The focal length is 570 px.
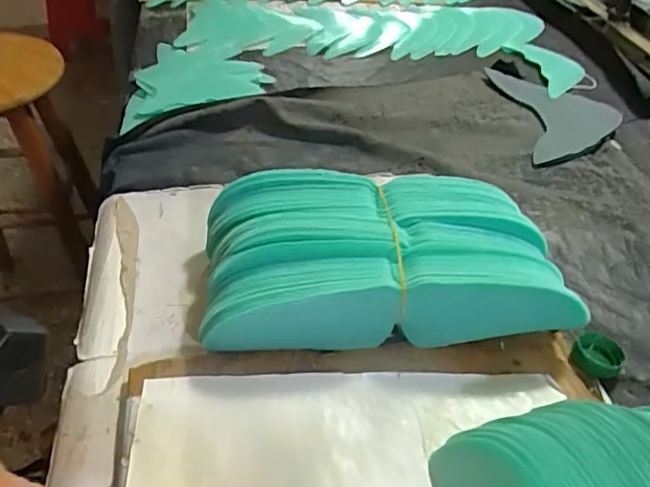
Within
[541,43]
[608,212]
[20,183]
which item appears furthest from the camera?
[20,183]

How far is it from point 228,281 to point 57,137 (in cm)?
97.5

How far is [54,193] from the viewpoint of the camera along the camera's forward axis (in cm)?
112.3

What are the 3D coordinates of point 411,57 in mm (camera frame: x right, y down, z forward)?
(106, -229, 701)

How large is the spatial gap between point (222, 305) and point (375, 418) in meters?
0.114

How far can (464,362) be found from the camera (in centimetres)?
37.6

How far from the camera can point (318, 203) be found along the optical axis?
393 millimetres

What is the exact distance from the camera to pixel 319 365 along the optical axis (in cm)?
36.3

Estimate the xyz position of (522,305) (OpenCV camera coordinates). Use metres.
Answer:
(0.122, 0.038, 0.356)

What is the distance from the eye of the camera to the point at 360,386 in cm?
35.5

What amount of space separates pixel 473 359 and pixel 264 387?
0.138 meters

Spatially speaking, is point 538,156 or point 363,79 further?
point 363,79

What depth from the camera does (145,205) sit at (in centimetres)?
48.7

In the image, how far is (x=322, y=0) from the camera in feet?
2.663

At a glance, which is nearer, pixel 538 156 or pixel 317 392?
pixel 317 392

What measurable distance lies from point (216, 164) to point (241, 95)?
0.091 meters

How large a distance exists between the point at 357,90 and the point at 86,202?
0.875m

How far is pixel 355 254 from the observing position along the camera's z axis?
0.367 m

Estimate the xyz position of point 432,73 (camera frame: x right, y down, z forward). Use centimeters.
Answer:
(13.0, -20.6, 69.0)

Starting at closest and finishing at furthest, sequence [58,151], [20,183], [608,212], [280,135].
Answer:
[608,212] < [280,135] < [58,151] < [20,183]

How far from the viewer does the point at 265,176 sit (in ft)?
1.347

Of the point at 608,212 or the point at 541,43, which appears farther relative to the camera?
the point at 541,43

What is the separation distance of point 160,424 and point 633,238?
0.403 meters
